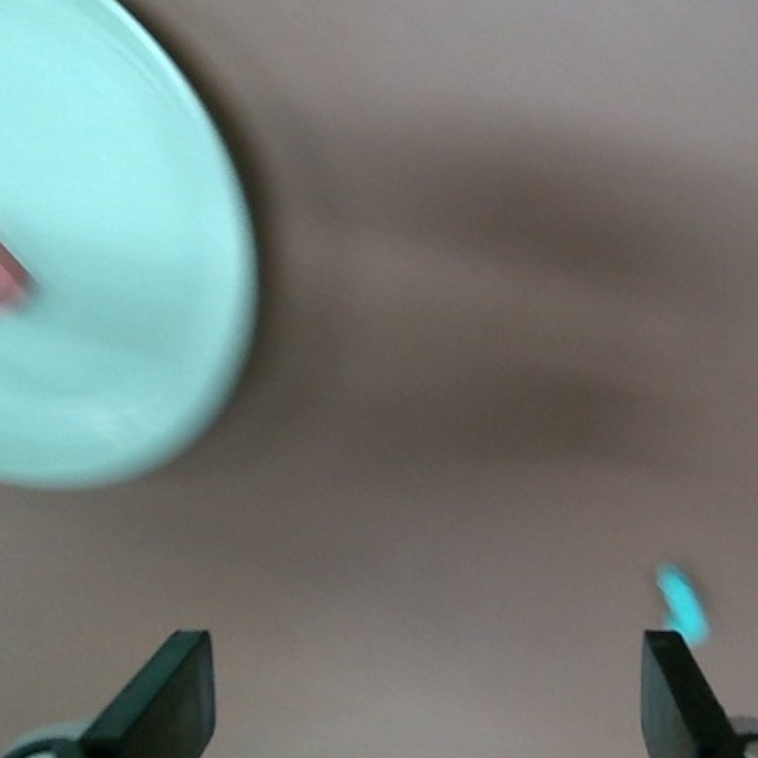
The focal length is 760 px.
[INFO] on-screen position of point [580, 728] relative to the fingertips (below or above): below
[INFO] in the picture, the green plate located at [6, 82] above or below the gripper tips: above
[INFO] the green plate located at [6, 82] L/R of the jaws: left
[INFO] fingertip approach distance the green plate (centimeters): 10.8
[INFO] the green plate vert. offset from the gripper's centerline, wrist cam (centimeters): 15.1 up
